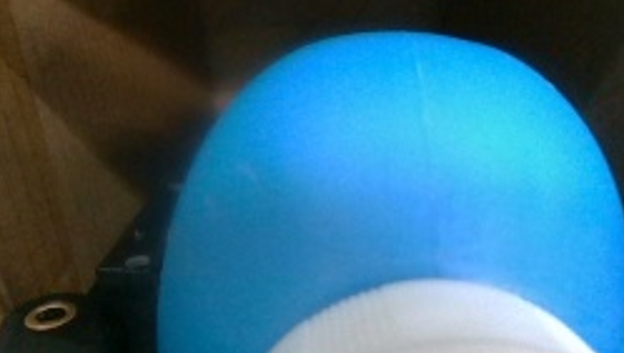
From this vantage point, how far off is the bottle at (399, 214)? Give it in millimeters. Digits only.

66

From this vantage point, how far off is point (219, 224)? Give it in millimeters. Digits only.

71

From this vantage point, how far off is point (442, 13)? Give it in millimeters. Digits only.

214

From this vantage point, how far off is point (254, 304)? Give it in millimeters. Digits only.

68

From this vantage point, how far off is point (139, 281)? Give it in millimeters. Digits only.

79

